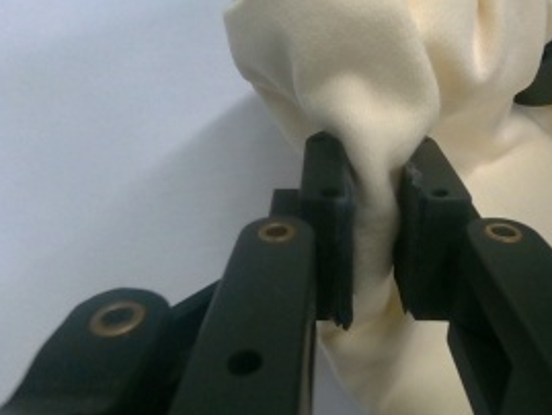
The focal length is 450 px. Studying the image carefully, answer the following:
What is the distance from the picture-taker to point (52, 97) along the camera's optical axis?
0.511 ft

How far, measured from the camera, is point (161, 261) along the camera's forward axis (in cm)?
13.8

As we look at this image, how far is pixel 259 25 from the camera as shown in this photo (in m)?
0.096

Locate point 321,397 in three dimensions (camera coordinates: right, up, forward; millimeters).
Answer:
(13, -54, 124)

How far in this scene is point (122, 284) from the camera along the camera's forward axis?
134 mm

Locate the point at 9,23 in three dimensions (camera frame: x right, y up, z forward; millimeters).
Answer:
(-90, 63, 164)

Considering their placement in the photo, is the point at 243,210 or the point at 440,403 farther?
the point at 243,210

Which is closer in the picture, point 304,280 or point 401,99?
point 304,280

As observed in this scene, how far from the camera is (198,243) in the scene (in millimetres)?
142

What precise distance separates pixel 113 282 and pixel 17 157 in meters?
0.051

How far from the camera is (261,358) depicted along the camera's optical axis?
53 millimetres

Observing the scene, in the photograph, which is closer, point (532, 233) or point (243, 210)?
point (532, 233)

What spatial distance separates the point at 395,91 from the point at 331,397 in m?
0.085

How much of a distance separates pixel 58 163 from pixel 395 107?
0.353 ft

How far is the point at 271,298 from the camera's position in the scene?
6.2 centimetres

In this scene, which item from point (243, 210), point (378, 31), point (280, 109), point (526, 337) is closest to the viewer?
point (526, 337)

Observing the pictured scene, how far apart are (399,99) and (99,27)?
125mm

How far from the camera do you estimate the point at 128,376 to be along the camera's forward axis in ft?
0.178

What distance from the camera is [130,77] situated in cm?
16.3

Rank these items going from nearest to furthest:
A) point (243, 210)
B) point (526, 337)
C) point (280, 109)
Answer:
point (526, 337)
point (280, 109)
point (243, 210)

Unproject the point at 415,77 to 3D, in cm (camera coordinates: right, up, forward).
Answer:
(2.9, 2.7, 9.0)

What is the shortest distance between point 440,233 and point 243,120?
101mm

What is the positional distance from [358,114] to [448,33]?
3.1 cm
